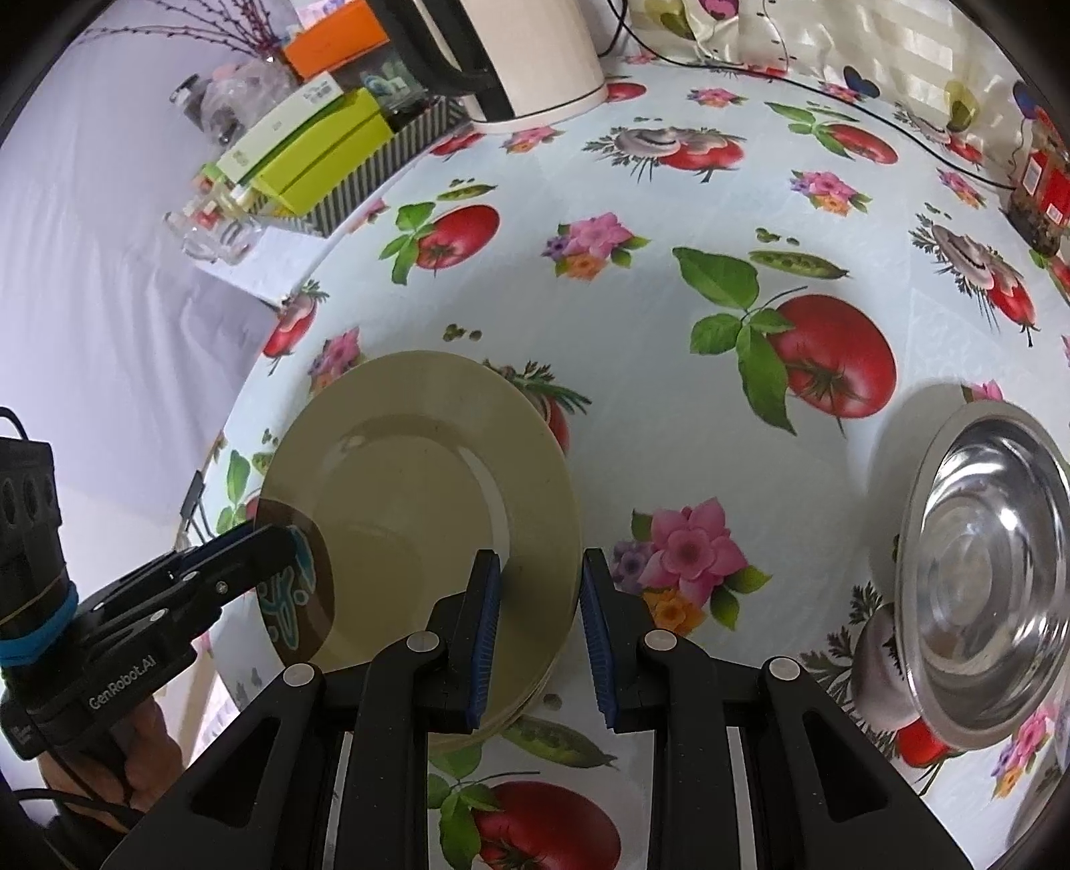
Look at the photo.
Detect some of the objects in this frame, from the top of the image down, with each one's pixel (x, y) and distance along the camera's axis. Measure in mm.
- striped storage box: [445, 115]; 341 mm
- green box: [319, 155]; 300 mm

